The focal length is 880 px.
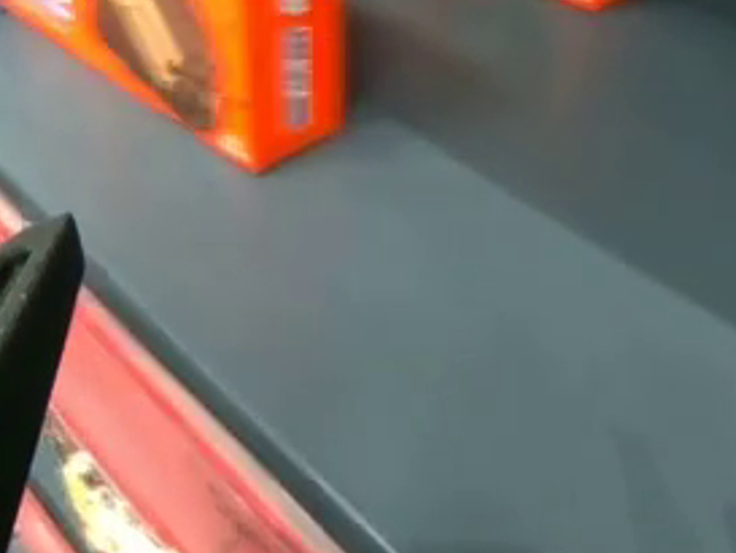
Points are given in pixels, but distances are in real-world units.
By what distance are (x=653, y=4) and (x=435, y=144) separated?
15.5cm

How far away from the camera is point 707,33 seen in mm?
395

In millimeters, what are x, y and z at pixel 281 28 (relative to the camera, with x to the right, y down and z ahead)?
(-29, -83, 297)

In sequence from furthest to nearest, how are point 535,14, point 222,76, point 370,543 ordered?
point 535,14, point 222,76, point 370,543

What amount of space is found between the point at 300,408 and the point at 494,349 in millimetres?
61

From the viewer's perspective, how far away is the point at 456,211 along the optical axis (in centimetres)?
31.0

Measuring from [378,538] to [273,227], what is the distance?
12.1cm

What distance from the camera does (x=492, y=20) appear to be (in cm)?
40.6

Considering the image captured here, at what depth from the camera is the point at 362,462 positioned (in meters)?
0.239

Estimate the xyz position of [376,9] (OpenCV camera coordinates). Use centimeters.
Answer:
(0.4, -12.4, 41.1)

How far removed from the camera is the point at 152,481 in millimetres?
272

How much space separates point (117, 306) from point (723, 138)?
9.18 inches

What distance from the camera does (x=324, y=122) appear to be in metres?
0.332

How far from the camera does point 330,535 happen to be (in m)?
0.231

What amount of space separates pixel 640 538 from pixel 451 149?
163 mm

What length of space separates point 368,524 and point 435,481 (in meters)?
0.022

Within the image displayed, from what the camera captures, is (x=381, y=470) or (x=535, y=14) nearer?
(x=381, y=470)

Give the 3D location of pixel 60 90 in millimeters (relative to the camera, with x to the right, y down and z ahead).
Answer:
(-127, -77, 364)

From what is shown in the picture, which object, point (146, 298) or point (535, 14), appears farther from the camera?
point (535, 14)

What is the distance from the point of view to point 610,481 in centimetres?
23.5

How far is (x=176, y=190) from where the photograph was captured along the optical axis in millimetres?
319

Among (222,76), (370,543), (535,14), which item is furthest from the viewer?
(535,14)
